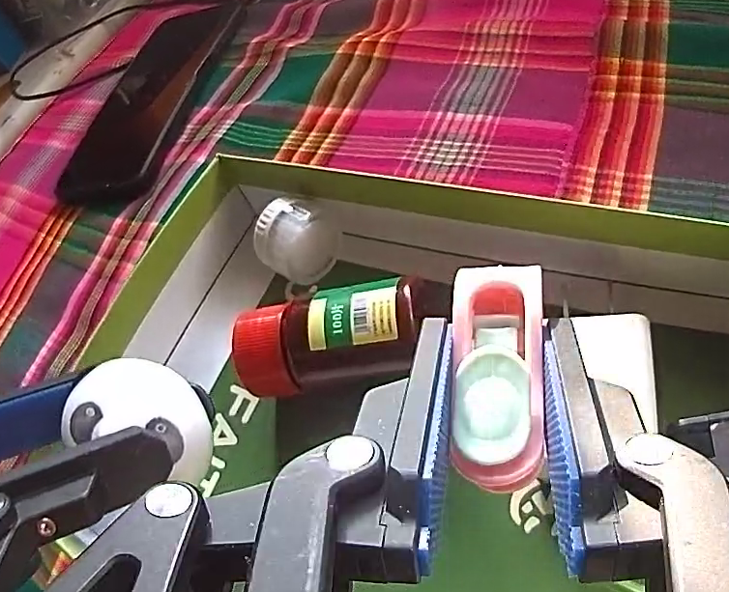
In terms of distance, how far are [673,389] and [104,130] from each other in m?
0.315

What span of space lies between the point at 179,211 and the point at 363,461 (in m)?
0.149

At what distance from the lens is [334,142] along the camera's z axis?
25.3 centimetres

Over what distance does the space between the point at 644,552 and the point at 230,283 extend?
0.185 m

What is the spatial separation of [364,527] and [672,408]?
0.106 metres

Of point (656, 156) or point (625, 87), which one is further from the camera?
point (625, 87)

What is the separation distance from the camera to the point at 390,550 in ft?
0.240

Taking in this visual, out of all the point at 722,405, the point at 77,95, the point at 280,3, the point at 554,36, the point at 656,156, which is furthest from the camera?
the point at 77,95

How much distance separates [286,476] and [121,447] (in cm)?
7.3

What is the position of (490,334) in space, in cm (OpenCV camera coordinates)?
(2.5, 0.8, 11.9)

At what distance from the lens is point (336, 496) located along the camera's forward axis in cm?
8.0

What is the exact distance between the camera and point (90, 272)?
0.875ft

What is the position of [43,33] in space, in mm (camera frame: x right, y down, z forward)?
(-331, -233, 484)

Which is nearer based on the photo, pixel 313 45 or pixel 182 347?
pixel 182 347

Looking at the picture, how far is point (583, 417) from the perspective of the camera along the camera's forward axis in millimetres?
88

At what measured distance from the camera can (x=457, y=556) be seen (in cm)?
14.7

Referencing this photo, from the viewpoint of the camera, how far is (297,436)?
18.2 centimetres

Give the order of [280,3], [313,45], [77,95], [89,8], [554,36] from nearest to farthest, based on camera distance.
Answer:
[554,36], [313,45], [280,3], [77,95], [89,8]

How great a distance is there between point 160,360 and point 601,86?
0.669 ft

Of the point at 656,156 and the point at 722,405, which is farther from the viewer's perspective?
the point at 656,156

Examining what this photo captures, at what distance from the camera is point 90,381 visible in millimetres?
157

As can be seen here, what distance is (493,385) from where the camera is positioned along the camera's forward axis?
110 millimetres

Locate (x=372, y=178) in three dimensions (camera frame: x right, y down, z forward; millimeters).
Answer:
(2, -36, 181)
